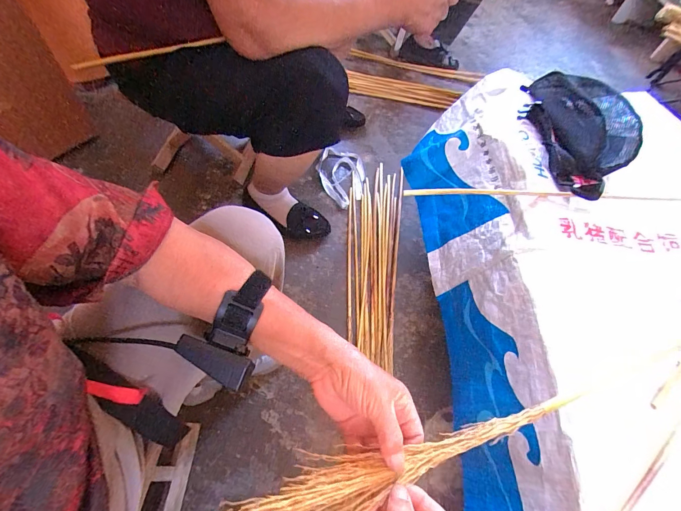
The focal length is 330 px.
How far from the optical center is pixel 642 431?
1.282 feet

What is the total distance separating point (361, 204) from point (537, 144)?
1.446ft

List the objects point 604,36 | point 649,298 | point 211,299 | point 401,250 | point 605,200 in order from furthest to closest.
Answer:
point 604,36, point 401,250, point 605,200, point 649,298, point 211,299

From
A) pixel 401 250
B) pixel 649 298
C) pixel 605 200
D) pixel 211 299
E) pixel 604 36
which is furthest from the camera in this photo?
pixel 604 36

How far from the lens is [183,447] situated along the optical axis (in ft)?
1.80

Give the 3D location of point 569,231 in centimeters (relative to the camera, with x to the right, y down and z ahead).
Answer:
(37.0, -3.8, 53.5)

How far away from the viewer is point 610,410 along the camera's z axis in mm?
401

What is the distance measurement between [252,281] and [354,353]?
0.11 m

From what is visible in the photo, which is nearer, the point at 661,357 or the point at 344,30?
the point at 661,357

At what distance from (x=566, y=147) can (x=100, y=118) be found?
1.05 m

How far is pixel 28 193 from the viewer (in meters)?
0.20

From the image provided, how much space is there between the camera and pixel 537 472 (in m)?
0.41

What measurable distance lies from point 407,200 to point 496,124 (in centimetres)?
30.3

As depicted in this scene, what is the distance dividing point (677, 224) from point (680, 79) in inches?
40.03

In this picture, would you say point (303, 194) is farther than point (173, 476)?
Yes

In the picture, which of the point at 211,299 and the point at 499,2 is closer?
the point at 211,299

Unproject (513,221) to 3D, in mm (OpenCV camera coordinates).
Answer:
(301, -59, 577)

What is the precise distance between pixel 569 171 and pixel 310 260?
1.822ft

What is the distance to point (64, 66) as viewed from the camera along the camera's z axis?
30.26 inches

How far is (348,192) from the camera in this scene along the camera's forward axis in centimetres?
94.9

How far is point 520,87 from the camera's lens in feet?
2.48

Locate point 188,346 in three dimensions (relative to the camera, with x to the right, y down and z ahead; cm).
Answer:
(-13.9, 8.3, 30.2)

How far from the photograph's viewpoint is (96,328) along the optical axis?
1.080ft
